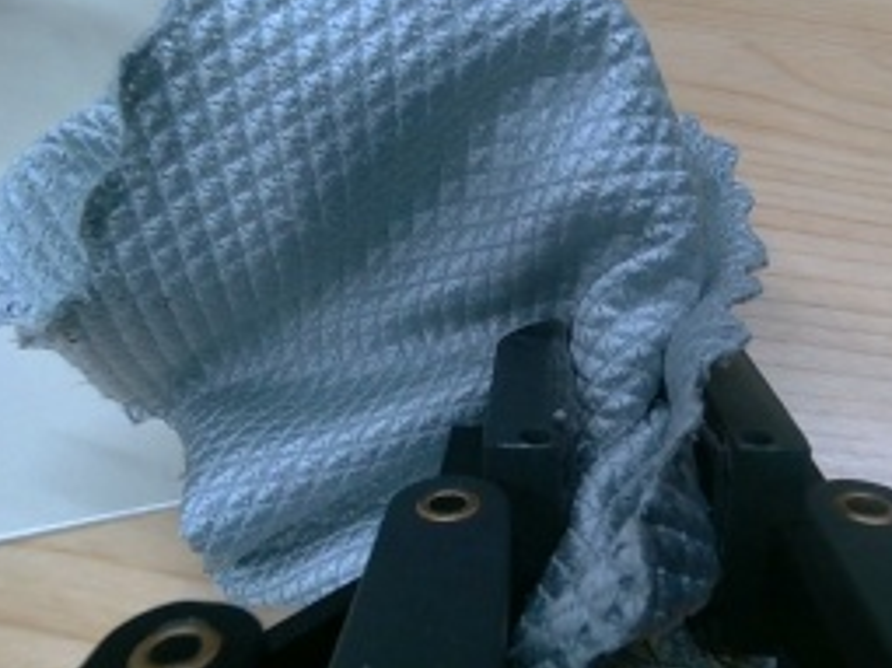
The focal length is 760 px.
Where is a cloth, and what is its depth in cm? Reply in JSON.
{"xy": [386, 169], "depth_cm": 8.0}
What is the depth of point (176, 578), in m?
0.113
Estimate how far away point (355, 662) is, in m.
0.055
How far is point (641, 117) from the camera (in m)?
0.085
